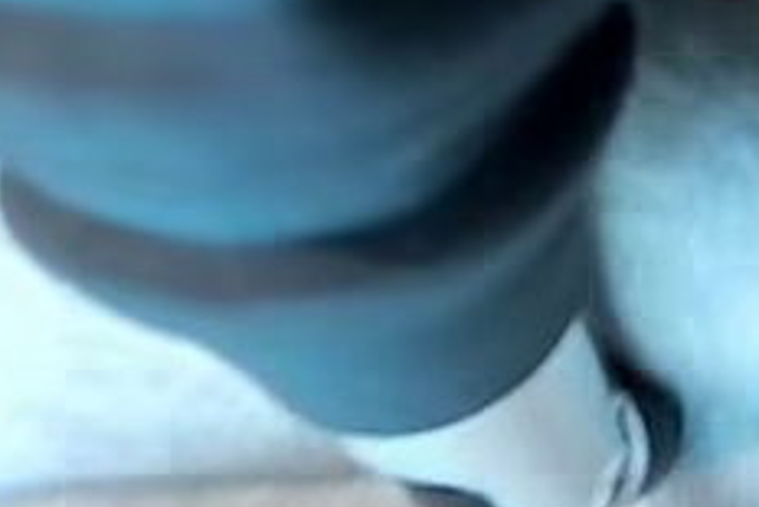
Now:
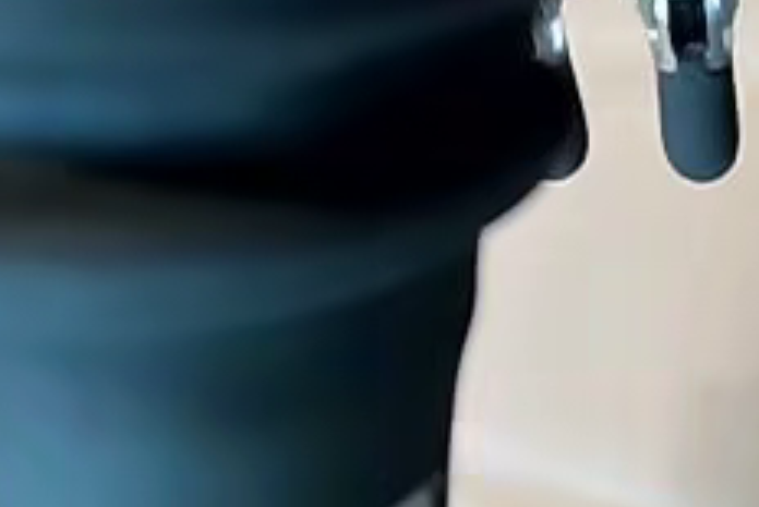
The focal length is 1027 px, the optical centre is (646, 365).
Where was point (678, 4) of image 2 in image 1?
moved
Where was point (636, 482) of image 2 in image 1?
out of view
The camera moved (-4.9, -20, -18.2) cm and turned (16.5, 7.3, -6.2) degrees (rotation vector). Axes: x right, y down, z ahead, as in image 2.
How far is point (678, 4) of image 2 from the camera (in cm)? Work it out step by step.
Match in image 1: it moved, so can't triangulate
Estimated depth ≈ 14.8 cm
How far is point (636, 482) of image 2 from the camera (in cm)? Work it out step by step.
Match in image 1: out of view, so can't triangulate
Estimated depth ≈ 37.4 cm
